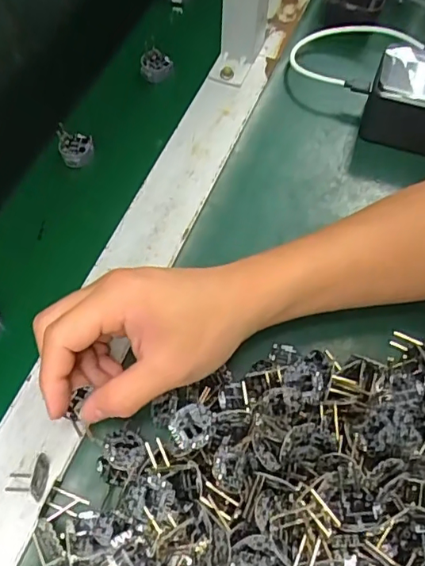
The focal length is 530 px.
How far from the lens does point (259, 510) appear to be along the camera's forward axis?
26.2 centimetres

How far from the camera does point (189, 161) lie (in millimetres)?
407

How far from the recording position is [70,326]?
0.27 metres

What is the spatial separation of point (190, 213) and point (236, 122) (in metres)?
0.10

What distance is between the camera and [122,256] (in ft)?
1.23

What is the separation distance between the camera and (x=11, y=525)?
11.71 inches

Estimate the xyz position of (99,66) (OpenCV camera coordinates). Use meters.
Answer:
(-0.240, -0.460, 1.116)

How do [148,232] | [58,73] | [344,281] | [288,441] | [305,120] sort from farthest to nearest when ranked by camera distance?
[58,73] > [305,120] > [148,232] > [344,281] > [288,441]

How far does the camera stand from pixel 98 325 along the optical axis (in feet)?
0.90

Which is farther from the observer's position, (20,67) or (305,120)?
(20,67)

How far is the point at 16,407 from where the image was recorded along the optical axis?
1.073 feet

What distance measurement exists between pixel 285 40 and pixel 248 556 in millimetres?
402

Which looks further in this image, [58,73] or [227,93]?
[58,73]

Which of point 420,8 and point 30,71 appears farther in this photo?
point 30,71

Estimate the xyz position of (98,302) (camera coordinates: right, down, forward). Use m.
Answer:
(-0.058, 0.010, 0.273)

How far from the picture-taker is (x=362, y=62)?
0.47 metres

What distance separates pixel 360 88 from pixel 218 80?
0.12m

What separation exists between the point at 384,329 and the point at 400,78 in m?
0.18

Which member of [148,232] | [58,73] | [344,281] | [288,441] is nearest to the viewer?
[288,441]

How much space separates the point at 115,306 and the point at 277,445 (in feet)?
0.36

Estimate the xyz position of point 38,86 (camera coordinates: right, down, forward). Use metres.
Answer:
(-0.409, -0.463, 1.238)

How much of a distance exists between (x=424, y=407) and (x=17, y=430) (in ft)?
0.80

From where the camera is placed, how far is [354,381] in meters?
0.32
